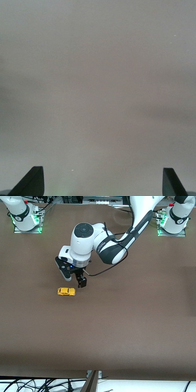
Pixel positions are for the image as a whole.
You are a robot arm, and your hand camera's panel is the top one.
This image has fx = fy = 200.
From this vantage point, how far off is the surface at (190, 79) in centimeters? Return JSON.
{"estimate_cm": 49.7}
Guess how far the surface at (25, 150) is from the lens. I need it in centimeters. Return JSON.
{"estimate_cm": 63.8}
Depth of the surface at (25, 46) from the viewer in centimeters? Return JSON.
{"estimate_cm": 51.8}
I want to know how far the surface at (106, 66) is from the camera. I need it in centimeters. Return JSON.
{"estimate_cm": 51.2}
